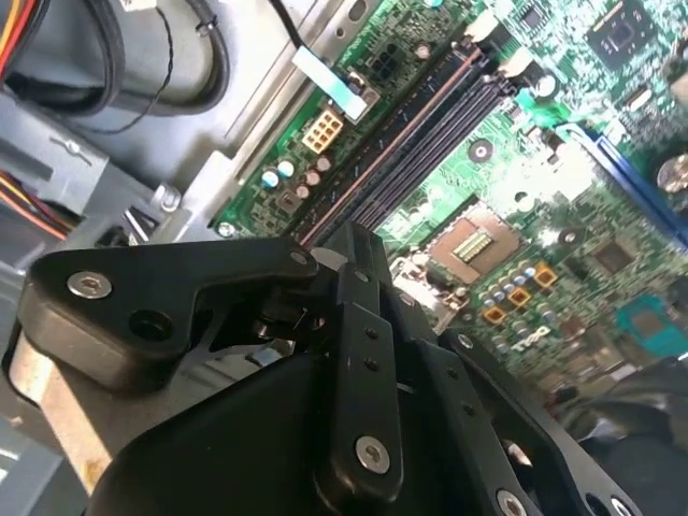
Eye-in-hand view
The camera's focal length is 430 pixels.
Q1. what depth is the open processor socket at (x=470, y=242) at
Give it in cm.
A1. 24 centimetres.

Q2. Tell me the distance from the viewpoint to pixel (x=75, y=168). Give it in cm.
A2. 17 centimetres.

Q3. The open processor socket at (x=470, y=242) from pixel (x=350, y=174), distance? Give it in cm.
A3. 9 centimetres.

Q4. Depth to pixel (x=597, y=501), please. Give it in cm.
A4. 8 centimetres.

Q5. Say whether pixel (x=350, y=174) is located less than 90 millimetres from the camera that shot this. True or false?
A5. False.

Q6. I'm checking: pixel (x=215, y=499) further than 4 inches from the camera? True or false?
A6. False.

